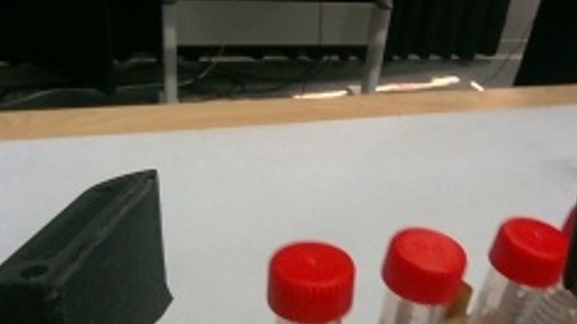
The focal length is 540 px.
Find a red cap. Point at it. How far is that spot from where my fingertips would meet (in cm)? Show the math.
Where the fingertips would meet: at (362, 220), depth ≈ 11.4 cm
Red cap: at (423, 266), depth ≈ 13.3 cm
Ahead = object depth - fingertip depth = 13.3 - 11.4 = 1.9 cm
Right of the fingertips ≈ 1.7 cm
Down from the fingertips ≈ 1.3 cm
Straight-line distance = √(ahead² + right² + down²) = √(1.9² + 1.7² + 1.3²) = 2.9 cm
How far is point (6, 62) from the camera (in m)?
1.904
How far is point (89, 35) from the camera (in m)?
1.608
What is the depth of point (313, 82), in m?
2.257
